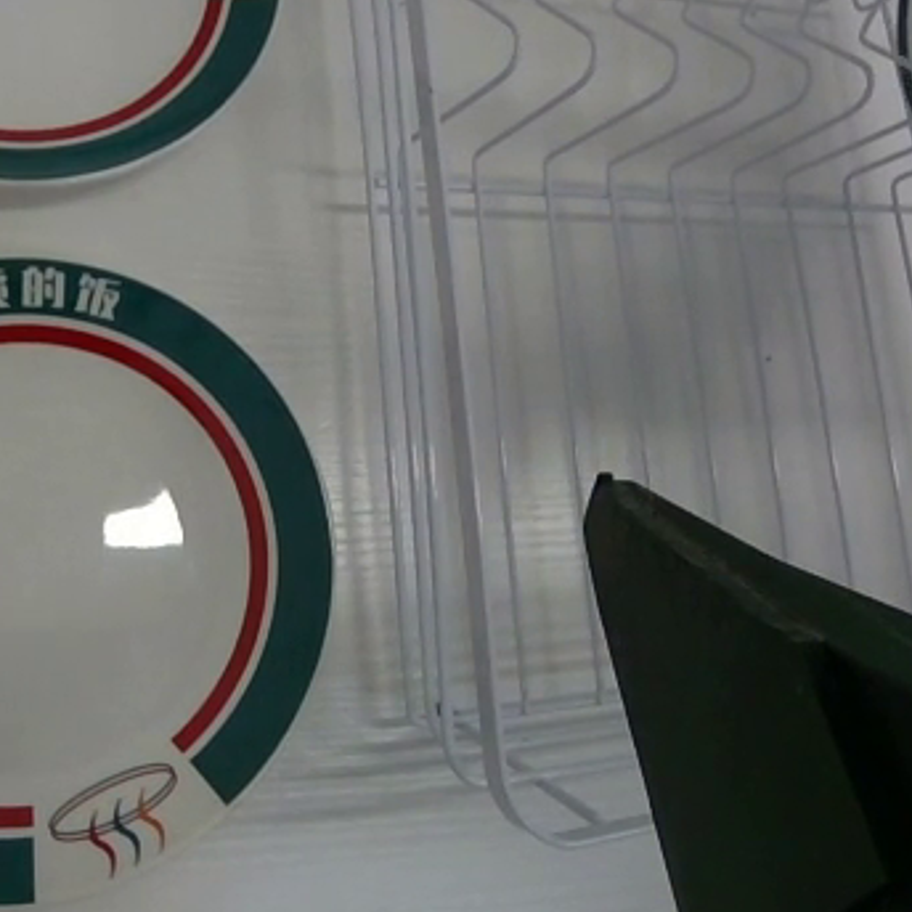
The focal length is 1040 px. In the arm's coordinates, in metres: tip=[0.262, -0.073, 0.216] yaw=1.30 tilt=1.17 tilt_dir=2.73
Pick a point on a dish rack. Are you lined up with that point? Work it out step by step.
Dish rack: at (685, 261)
Spot straight below the gripper: (101, 597)
Offset right in the image: about 0.241 m
Offset up in the image: about 0.145 m
Image right, in the arm's axes = (cos(yaw), sin(yaw)) = (cos(1.30), sin(1.30)) = (0.267, 0.964)
Image up, in the arm's axes = (-sin(yaw), cos(yaw)) = (-0.964, 0.267)
Move = offset right * image right + offset up * image up = 0.241 * (0.267, 0.964) + 0.145 * (-0.964, 0.267) = (-0.075, 0.271) m
Goal = tip + move = (0.262, -0.073) + (-0.075, 0.271) = (0.187, 0.198) m
Length of the move = sqrt((-0.075)^2 + 0.271^2) = 0.281 m
Lined up (within 0.02 m)? 0.281 >= 0.02, so no
